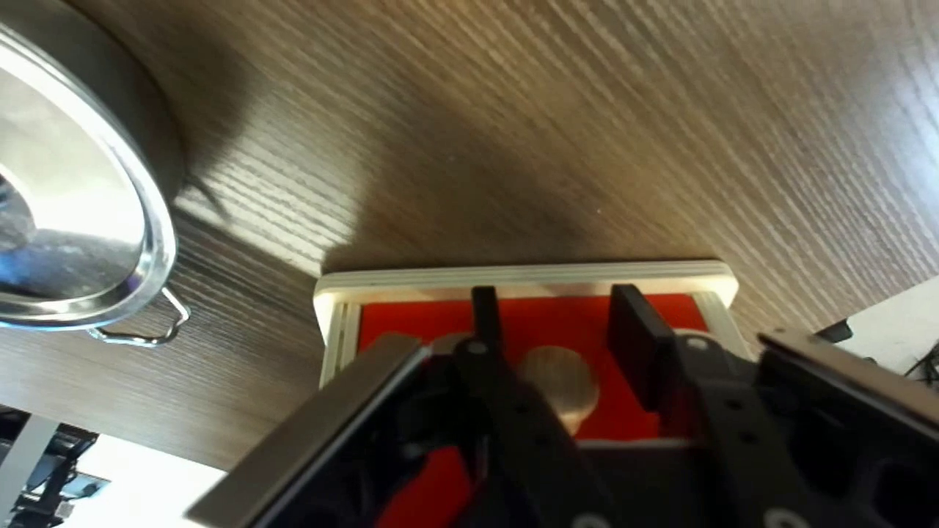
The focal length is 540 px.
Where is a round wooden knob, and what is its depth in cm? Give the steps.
Position in the image: (552, 367)
Edges: (534, 348), (591, 412)
Apparent size = sqrt((591 - 534)**2 + (412 - 348)**2) = 86 px
Actual size ~ 2.5 cm
Depth = focal length * actual size / apparent size = 540 * 2.5 / 86 = 15.7 cm
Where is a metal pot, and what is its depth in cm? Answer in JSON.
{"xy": [92, 166], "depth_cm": 12.9}
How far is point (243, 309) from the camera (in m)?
0.210
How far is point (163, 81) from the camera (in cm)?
14.6
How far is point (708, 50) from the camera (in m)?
0.141
